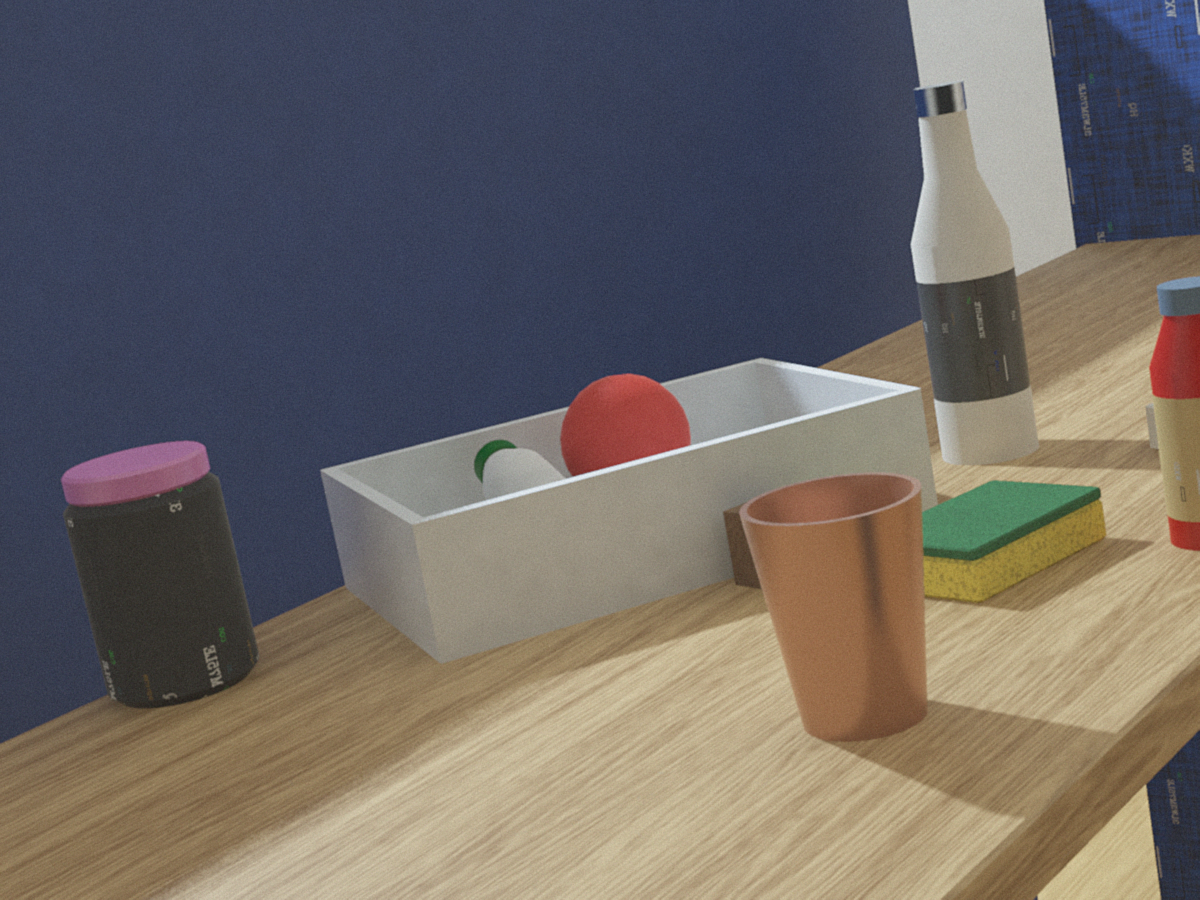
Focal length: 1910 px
<question>i need the depth for the sponge @ (1005, 536)
1: 0.471 metres 2: 0.239 metres 3: 0.927 metres 4: 1.826 metres</question>
<answer>3</answer>
<question>Tell me how far into the scene the jar @ (159, 575) sits, measured from the camera.
1: 0.479 metres 2: 0.976 metres 3: 0.235 metres</question>
<answer>2</answer>
<question>Which is at a greater distance from the camera, the bottle @ (968, 295) or the cup @ (846, 599)?
1: the cup 2: the bottle</question>
<answer>2</answer>
<question>Quick sanity check: pixel (229, 666) more than 0.7 metres out from the camera?
1: Yes 2: No</question>
<answer>1</answer>
<question>So how far away from us is pixel (783, 845) in this picture?
1: 0.694 metres 2: 1.663 metres 3: 2.573 metres 4: 1.074 metres</question>
<answer>1</answer>
<question>Let me know whether pixel (85, 533) is farther from the camera than 2 metres.
1: No 2: Yes</question>
<answer>1</answer>
